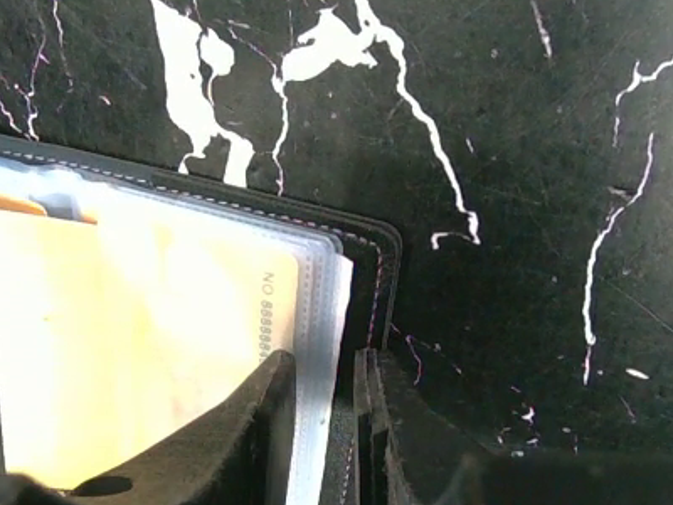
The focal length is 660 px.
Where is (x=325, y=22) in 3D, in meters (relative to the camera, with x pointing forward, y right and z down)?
(0.125, -0.002, -0.042)

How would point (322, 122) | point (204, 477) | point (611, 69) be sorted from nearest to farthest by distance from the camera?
1. point (204, 477)
2. point (611, 69)
3. point (322, 122)

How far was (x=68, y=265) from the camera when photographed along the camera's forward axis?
6.20 inches

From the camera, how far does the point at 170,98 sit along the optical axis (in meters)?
0.143

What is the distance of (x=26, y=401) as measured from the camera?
17.1cm

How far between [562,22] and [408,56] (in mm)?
27

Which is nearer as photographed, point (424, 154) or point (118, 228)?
point (424, 154)

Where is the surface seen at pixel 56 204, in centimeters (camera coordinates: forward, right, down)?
(15.6, -6.5, -1.1)

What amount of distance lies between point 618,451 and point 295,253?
8.6cm

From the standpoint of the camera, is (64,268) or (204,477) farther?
(64,268)

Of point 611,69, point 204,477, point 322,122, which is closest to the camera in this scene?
point 204,477

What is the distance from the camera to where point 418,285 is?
142mm

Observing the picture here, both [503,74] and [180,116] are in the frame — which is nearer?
[503,74]

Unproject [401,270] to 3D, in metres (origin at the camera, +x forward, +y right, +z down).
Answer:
(0.142, 0.014, 0.004)

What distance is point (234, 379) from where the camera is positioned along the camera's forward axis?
0.159m

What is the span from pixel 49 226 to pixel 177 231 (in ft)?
0.101

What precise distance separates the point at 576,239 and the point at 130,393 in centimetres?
11.6

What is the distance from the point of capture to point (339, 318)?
5.80 inches

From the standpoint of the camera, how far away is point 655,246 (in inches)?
4.76

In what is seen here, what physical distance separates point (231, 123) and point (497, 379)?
0.262ft

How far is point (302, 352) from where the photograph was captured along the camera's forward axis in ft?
0.499

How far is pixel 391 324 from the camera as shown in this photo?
5.84 inches
